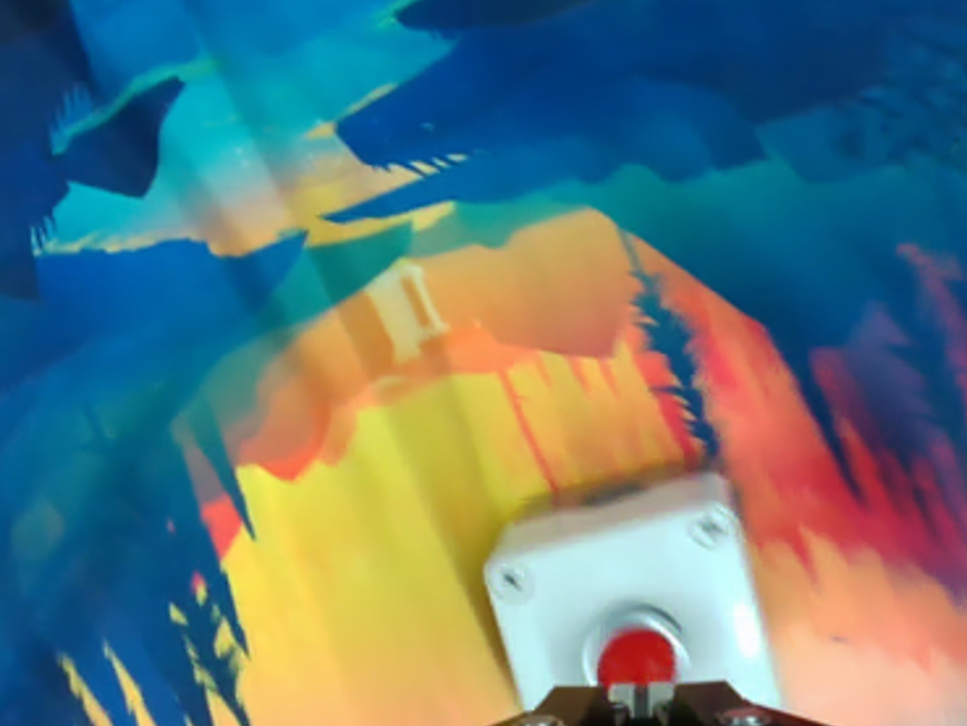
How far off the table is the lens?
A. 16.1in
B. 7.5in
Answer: A
